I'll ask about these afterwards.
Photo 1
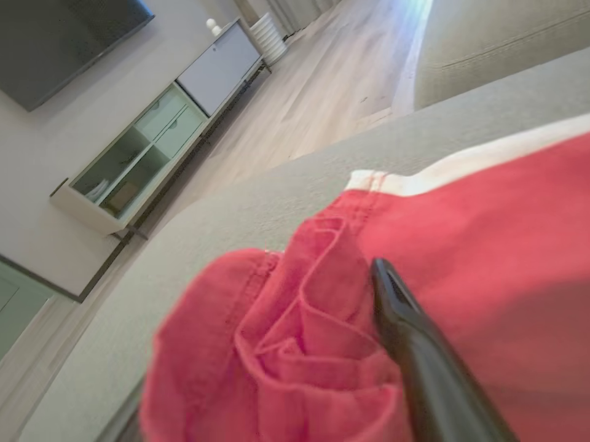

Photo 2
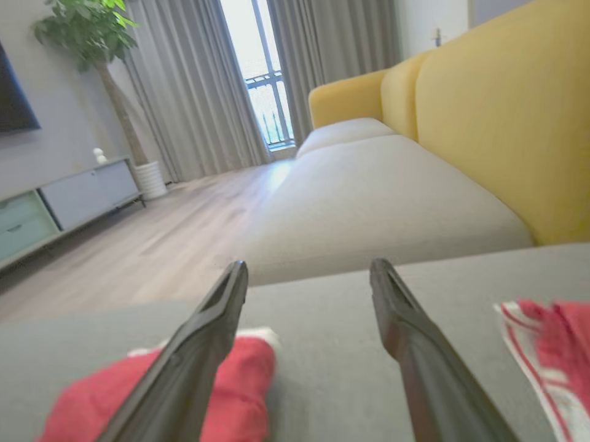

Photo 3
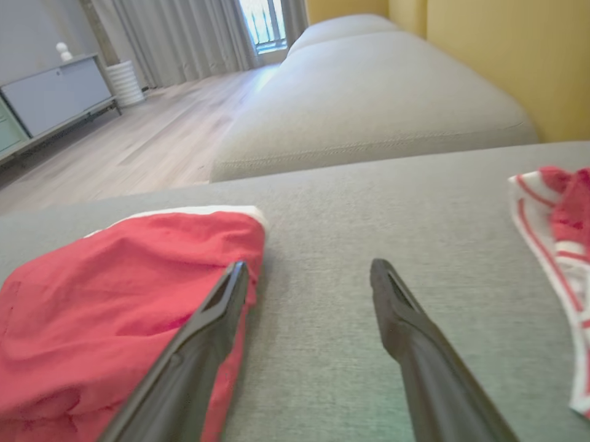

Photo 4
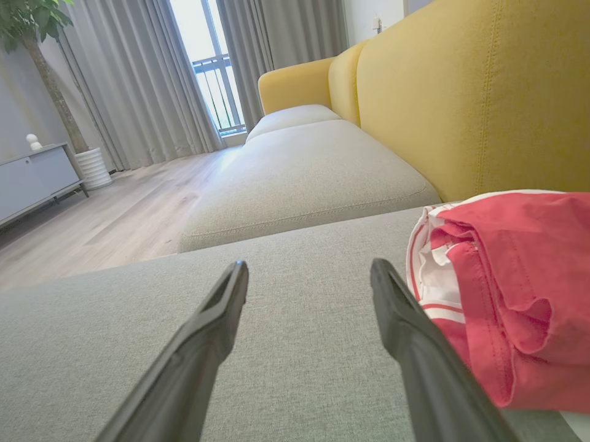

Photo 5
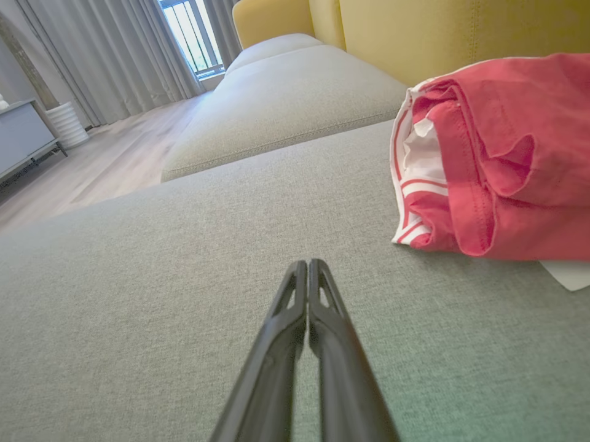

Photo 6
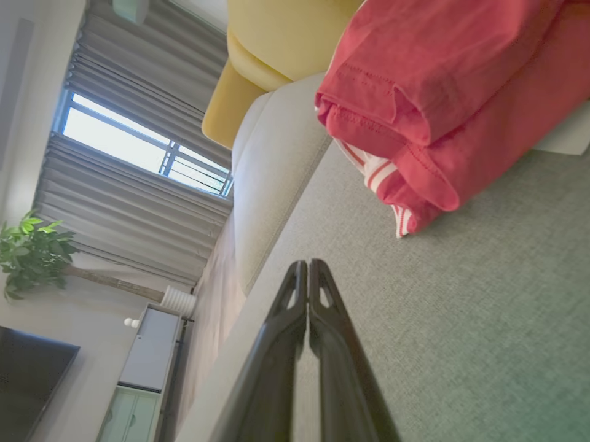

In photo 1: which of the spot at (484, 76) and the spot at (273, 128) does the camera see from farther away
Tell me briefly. That would be the spot at (273, 128).
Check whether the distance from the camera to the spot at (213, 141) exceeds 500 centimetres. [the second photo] no
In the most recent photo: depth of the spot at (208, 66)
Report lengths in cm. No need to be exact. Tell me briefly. 333 centimetres, roughly.
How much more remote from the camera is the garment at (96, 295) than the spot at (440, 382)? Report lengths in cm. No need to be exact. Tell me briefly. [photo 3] It's 12 centimetres farther away.
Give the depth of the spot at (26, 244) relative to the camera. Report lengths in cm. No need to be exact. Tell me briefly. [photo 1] Roughly 167 centimetres from the viewpoint.
